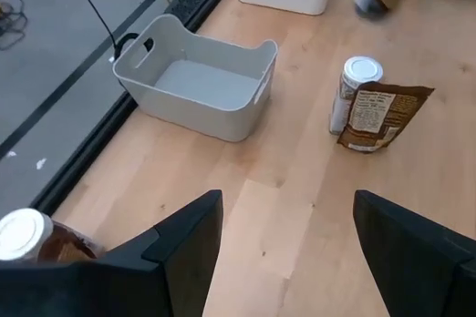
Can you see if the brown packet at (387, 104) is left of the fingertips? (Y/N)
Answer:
N
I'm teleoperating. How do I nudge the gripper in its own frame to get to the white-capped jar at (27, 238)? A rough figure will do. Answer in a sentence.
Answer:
In the end effector's own frame, reaching the white-capped jar at (27, 238) takes a move of 8 inches left, 4 inches down and 4 inches forward.
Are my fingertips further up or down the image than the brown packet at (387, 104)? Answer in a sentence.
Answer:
The fingertips are further down in the image.
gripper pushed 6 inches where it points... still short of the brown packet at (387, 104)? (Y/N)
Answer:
Y
